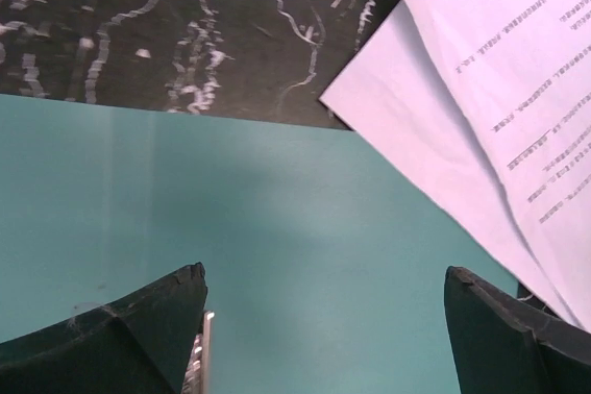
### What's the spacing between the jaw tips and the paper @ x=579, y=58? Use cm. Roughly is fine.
26 centimeters away.

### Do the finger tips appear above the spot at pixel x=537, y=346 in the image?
Yes.

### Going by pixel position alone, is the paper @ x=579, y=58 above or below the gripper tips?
The paper @ x=579, y=58 appears above the gripper tips in the image.

